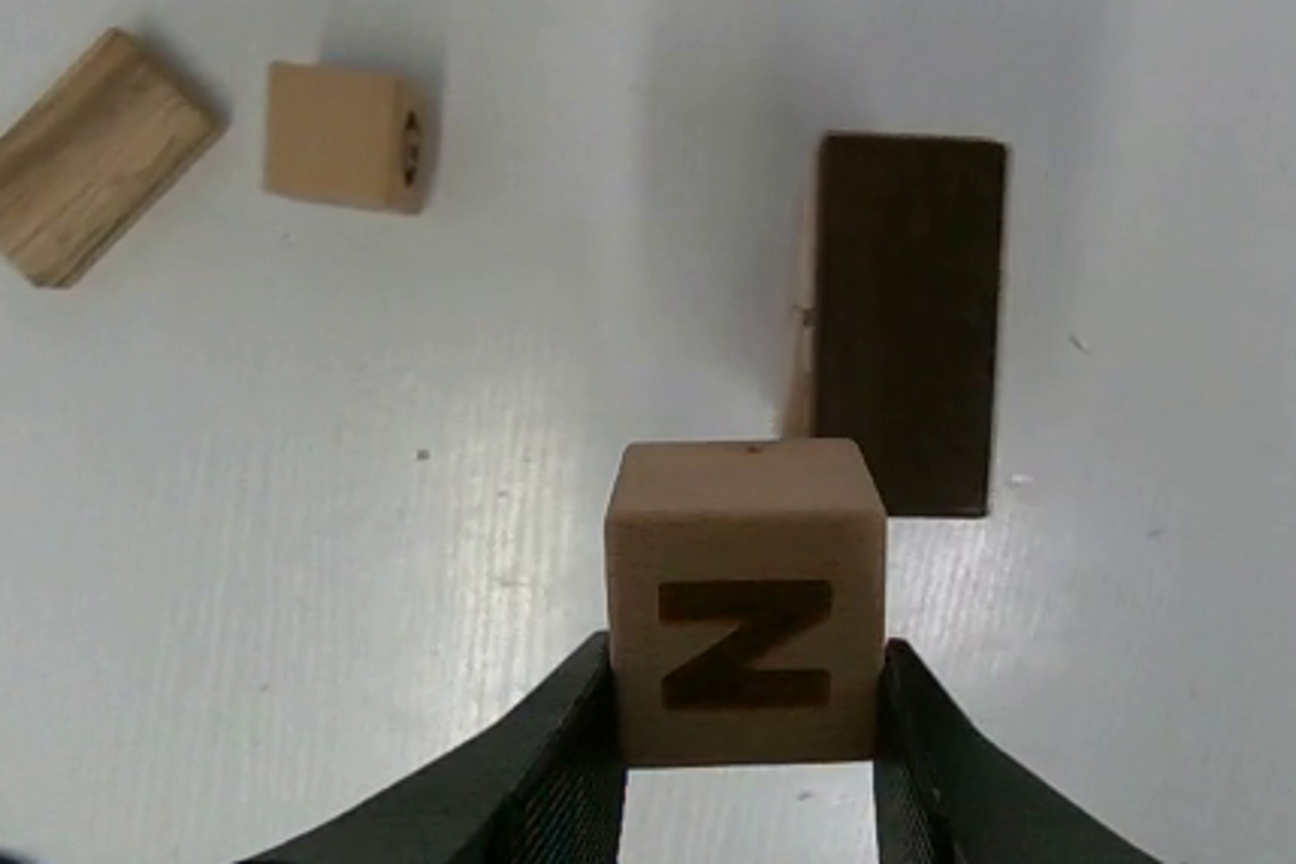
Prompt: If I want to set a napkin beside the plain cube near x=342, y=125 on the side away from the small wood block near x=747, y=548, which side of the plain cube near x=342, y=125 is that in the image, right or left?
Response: Left

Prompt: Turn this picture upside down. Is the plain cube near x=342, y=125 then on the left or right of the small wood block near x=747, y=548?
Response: Right

